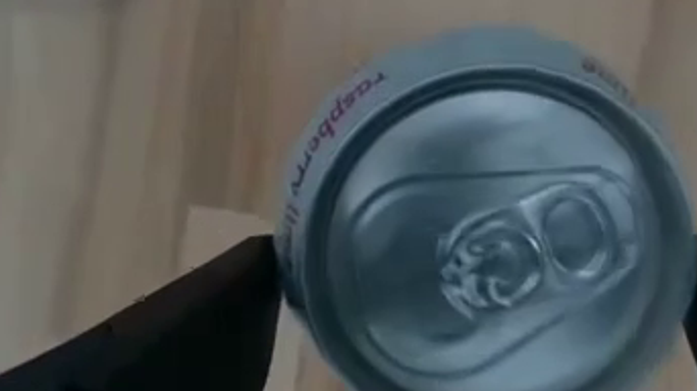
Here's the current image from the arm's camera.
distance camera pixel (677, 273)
90 mm
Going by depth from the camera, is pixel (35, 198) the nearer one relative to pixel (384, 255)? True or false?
False
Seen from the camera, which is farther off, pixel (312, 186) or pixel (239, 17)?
Pixel (239, 17)
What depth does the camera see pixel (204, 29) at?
206 mm
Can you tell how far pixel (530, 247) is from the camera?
89 mm
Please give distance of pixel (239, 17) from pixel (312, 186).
130 mm
